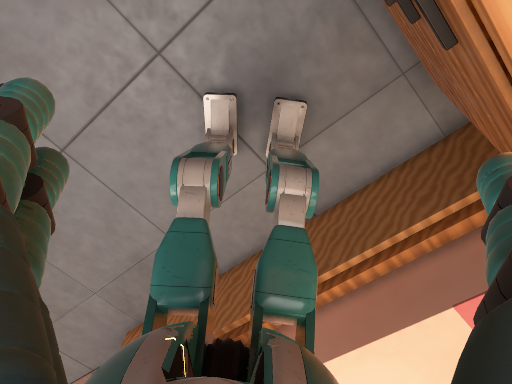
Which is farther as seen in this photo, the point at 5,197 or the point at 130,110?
the point at 130,110

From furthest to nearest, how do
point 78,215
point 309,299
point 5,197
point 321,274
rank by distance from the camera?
1. point 78,215
2. point 321,274
3. point 309,299
4. point 5,197

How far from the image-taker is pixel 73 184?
1.37 metres

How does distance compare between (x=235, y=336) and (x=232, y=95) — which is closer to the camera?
(x=232, y=95)

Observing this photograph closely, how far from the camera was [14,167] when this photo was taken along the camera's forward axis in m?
0.09

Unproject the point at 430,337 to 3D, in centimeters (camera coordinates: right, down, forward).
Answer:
(42.0, 35.0, 96.1)

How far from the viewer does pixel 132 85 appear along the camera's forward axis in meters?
1.17

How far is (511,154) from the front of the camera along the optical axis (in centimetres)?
12.1

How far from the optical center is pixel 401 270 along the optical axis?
3.514 feet

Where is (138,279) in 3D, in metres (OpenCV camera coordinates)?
(-0.477, 0.355, 1.621)

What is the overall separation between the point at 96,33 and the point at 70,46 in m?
0.09

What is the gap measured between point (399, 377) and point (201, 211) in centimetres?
72.7

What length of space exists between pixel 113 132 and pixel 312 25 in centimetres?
67.8

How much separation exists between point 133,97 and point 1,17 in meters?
0.39

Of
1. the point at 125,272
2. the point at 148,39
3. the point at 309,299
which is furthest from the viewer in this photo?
the point at 125,272

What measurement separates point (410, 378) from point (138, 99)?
1.09m

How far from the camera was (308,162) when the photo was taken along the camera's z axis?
0.91 metres

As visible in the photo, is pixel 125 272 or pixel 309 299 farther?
pixel 125 272

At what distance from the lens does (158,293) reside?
68.2cm

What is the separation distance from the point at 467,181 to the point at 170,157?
2.846 feet

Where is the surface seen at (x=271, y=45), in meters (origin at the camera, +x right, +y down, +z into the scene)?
(0.042, -0.398, 1.084)

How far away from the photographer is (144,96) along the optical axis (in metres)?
1.18

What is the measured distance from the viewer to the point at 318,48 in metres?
1.08
